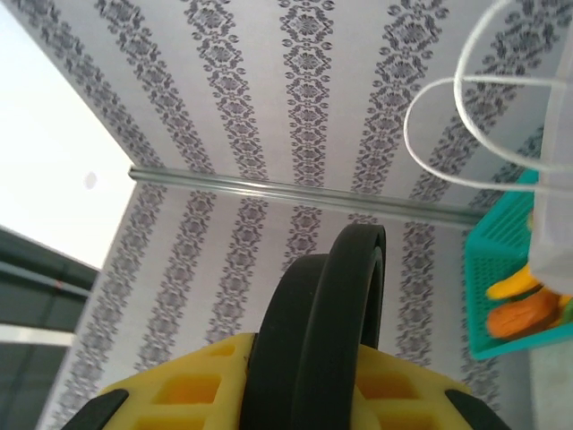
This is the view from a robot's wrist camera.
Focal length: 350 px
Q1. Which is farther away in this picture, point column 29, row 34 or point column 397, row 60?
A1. Point column 29, row 34 is farther.

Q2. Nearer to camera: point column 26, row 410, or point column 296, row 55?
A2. Looks like point column 296, row 55.

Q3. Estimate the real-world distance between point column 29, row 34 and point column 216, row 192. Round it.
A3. That's roughly 0.48 m.

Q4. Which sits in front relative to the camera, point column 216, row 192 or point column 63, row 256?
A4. Point column 216, row 192 is closer to the camera.

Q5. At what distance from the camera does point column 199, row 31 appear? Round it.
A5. 0.51 m or so.

